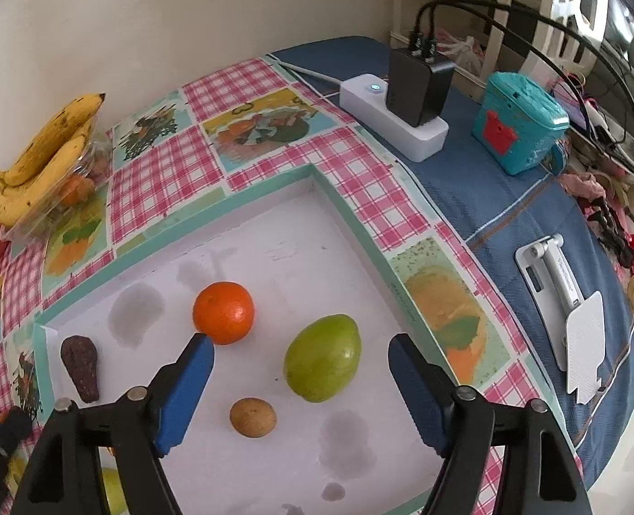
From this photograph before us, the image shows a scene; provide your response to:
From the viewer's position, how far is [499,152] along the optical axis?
8.89 inches

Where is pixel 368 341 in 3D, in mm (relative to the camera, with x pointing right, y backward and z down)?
(33, -169, 53)

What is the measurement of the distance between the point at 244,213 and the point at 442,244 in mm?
152

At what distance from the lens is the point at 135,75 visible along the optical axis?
0.271 m

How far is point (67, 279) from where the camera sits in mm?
194

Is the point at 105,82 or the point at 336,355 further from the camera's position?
the point at 105,82

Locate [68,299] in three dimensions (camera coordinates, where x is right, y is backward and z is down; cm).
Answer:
(-20.9, -16.4, 3.4)

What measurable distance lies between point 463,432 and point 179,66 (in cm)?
47.2

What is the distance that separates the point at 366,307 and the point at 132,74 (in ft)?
1.396

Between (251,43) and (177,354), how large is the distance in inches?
16.86

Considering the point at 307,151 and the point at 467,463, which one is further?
the point at 307,151

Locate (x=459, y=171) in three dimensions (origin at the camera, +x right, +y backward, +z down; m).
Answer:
(0.133, -0.227, -0.080)

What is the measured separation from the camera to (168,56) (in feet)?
0.912

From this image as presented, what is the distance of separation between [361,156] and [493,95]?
15.2cm

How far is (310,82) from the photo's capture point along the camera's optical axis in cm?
30.0

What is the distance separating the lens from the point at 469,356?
0.536 feet

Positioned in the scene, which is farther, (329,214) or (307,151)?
(307,151)

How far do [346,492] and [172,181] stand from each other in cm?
28.9

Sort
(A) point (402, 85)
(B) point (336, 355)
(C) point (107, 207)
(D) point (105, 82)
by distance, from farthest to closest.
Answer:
1. (D) point (105, 82)
2. (C) point (107, 207)
3. (A) point (402, 85)
4. (B) point (336, 355)

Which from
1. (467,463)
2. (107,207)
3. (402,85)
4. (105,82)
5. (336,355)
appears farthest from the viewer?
(105,82)

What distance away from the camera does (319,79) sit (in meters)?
0.300

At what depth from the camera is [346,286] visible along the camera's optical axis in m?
0.185

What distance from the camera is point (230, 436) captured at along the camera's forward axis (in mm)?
145
